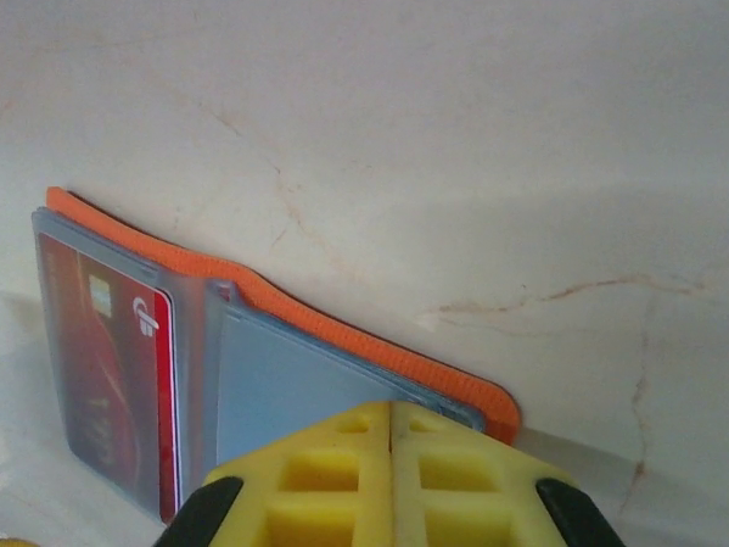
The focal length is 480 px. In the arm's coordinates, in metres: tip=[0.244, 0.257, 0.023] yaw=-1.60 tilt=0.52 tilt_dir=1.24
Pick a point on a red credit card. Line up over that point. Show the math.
Red credit card: pixel (111, 318)
Going straight down, the gripper lands at: (413, 397)
Error right in the image ≈ -0.088 m
Error up in the image ≈ 0.002 m
Image right, in the arm's axes = (cos(yaw), sin(yaw)) = (cos(-1.60), sin(-1.60)) = (-0.029, -1.000)
Image up, in the arm's axes = (-sin(yaw), cos(yaw)) = (1.000, -0.029)
Move = error right · image right + error up · image up = -0.088 · (-0.029, -1.000) + 0.002 · (1.000, -0.029) = (0.005, 0.088) m
Target = tip + move = (0.244, 0.257) + (0.005, 0.088) = (0.249, 0.345) m
Distance to move = √(0.005² + 0.088²) = 0.088 m
Lined up before the move (within 0.02 m)? 0.088 ≥ 0.02, so no
